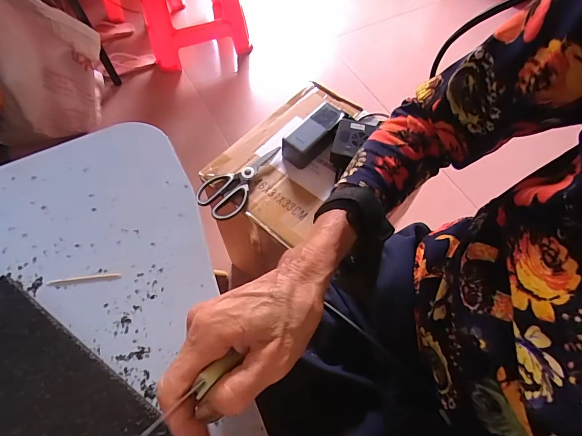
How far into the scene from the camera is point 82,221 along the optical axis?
1.100 feet

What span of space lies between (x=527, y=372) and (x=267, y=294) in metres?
0.184

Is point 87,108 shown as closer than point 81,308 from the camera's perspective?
No

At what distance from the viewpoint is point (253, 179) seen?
0.655m

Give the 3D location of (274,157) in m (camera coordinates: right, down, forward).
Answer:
(-0.031, -0.116, 0.683)

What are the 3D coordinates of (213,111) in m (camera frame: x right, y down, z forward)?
(-0.358, -0.494, 1.646)

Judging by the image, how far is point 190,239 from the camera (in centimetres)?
33.1

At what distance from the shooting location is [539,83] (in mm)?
242

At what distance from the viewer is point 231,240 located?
1.034 meters

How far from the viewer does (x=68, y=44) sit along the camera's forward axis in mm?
1055

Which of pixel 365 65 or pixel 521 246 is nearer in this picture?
pixel 521 246

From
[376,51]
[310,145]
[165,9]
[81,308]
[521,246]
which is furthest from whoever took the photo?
[376,51]

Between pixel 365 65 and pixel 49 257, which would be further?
pixel 365 65

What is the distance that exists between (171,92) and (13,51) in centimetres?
57.8

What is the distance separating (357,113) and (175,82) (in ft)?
3.649

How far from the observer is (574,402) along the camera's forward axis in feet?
0.683

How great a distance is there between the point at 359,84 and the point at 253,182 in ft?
5.691

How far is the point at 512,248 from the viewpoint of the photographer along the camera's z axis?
269 millimetres

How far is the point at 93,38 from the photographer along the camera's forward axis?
3.527 feet

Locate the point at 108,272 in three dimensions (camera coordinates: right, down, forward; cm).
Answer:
(-16.0, 4.8, 31.4)

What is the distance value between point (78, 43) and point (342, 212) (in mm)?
1154

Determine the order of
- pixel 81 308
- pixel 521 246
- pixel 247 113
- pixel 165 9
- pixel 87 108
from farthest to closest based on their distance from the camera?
1. pixel 247 113
2. pixel 165 9
3. pixel 87 108
4. pixel 81 308
5. pixel 521 246

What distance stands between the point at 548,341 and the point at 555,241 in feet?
0.213
